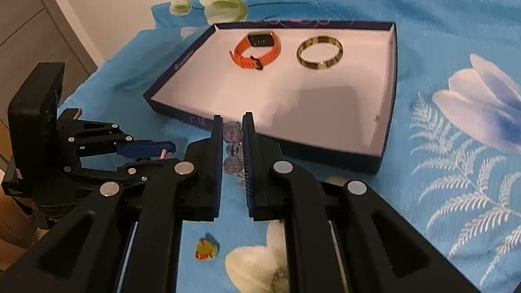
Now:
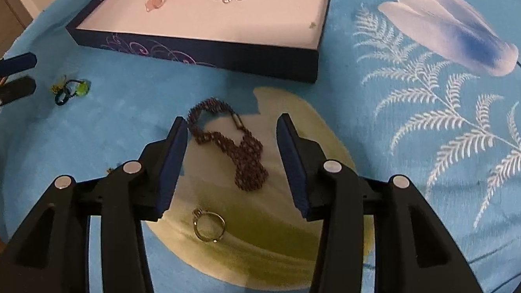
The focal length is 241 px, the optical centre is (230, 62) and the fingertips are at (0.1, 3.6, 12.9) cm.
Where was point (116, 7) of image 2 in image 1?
[191, 77]
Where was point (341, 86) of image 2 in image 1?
[396, 176]
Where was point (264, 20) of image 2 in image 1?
[335, 110]
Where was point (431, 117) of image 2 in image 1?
[462, 200]
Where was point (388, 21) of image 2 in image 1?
[439, 111]
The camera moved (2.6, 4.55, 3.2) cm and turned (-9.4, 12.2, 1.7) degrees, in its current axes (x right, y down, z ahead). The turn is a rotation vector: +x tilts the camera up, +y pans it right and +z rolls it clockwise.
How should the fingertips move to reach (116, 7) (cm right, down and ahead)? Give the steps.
In image 1: (191, 77)
Lens distortion: too large to triangulate
Depth by eye ≈ 30.7 cm
Right of the camera ≈ -16.2 cm
Down from the camera ≈ -7.9 cm
From the fingertips = (right, down, depth) − fingertips = (-16.2, -7.9, 30.7) − (0.1, 3.6, 12.9) = (-16.3, -11.5, 17.8) cm
Is that point where the fingertips would close? no
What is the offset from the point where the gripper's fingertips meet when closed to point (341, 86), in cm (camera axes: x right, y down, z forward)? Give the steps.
In image 1: (396, 176)
Lens distortion: too large to triangulate
Depth by eye ≈ 14.7 cm
Right of the camera ≈ 7.4 cm
Down from the camera ≈ 1.5 cm
From the fingertips = (right, down, depth) − fingertips = (7.4, 1.5, 14.7) − (0.1, 3.6, 12.9) = (7.3, -2.1, 1.8) cm
Is that point where the fingertips would close? no
